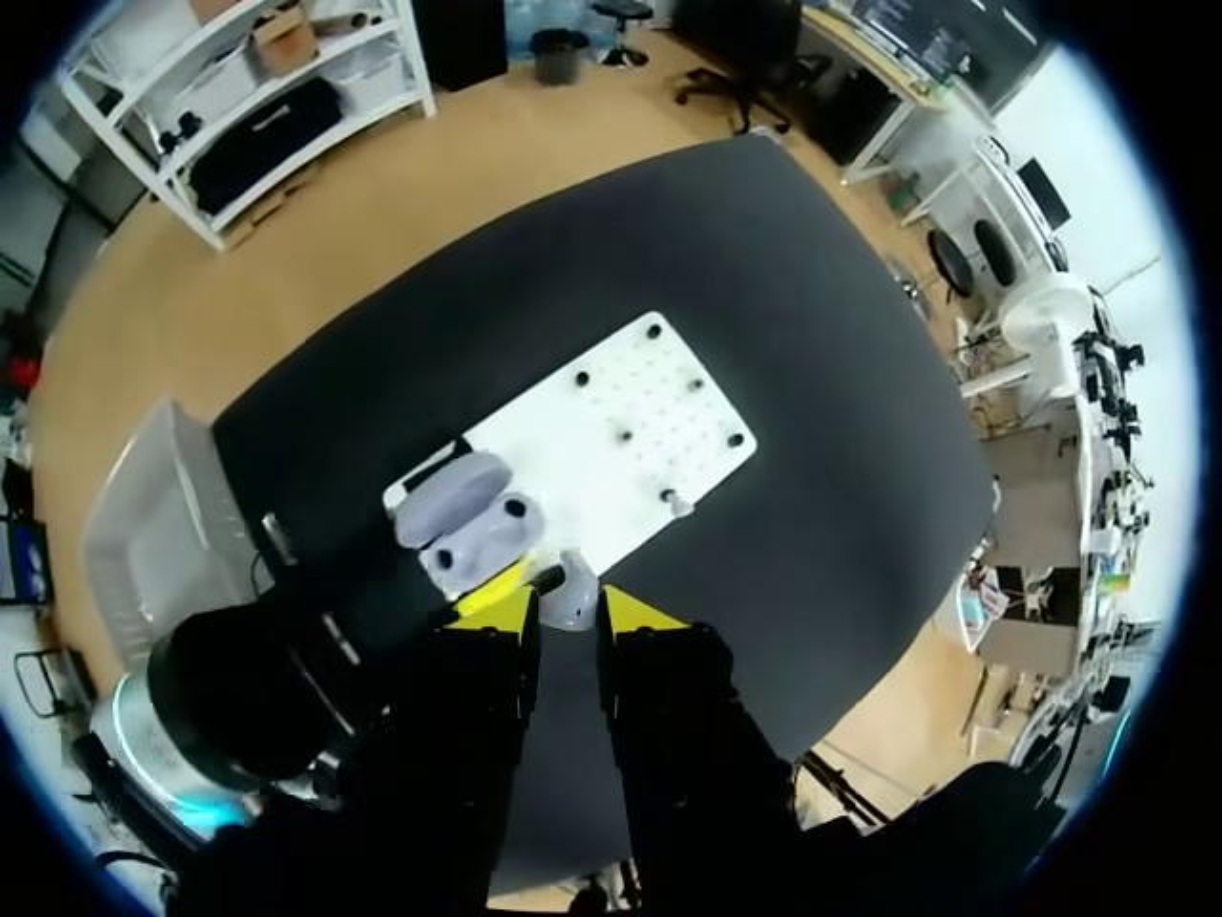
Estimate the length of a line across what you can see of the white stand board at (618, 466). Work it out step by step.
Real span ≈ 15.9 cm
Edges: (556, 371), (659, 530)
Span in the image = √((659 - 556)² + (530 - 371)²) = 189 px
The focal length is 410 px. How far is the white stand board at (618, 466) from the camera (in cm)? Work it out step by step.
Distance from the camera = focal length · real span / span in the image = 410 · 15.9 / 189 = 34.5 cm
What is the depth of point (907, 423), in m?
0.373
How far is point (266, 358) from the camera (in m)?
1.056
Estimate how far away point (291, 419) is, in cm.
32.1
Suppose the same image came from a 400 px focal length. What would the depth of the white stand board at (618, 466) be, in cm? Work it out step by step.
Distance from the camera = focal length · real span / span in the image = 400 · 15.9 / 189 = 33.7 cm
